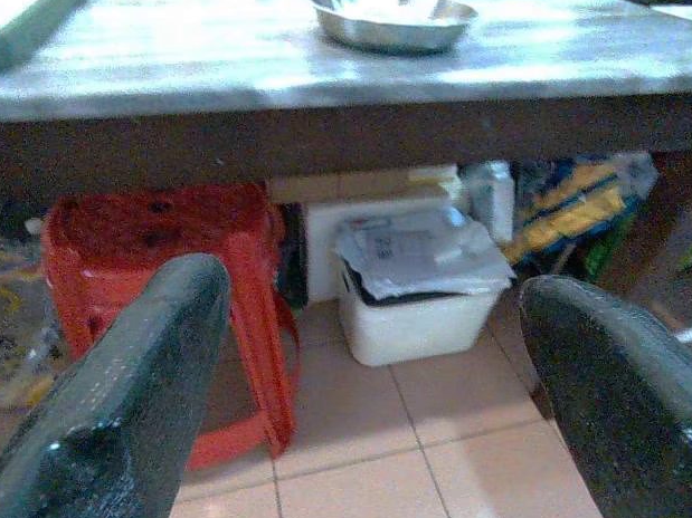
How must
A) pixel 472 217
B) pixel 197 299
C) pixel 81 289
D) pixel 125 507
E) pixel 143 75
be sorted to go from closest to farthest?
pixel 125 507 < pixel 197 299 < pixel 143 75 < pixel 81 289 < pixel 472 217

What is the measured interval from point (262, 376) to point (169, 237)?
26.1cm

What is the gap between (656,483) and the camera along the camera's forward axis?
62mm

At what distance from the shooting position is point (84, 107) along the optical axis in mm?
306

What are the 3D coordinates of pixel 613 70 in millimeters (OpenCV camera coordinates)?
(240, -170, 403)

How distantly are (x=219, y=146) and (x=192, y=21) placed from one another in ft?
0.711

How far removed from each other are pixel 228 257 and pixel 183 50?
267 mm

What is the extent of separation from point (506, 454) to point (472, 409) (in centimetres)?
10.9

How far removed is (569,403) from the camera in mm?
83

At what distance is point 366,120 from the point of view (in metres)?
0.372

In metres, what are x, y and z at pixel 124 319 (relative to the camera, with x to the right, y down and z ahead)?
(-0.035, 0.010, 0.071)

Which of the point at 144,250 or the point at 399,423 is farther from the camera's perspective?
the point at 399,423

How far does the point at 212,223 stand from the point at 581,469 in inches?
23.95

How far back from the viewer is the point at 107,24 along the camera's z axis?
45.8 cm

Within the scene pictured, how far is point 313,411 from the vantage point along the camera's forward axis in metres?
0.934

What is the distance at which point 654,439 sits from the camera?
0.062 m

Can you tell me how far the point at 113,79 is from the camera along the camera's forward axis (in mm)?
332

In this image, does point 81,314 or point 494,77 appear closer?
point 494,77

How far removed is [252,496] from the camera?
2.652ft

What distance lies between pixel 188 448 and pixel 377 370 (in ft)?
3.175

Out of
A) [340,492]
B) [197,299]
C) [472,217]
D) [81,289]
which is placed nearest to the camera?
[197,299]

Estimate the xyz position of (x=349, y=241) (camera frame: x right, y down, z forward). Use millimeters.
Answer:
(7, -35, 937)

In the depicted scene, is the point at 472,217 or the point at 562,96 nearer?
the point at 562,96
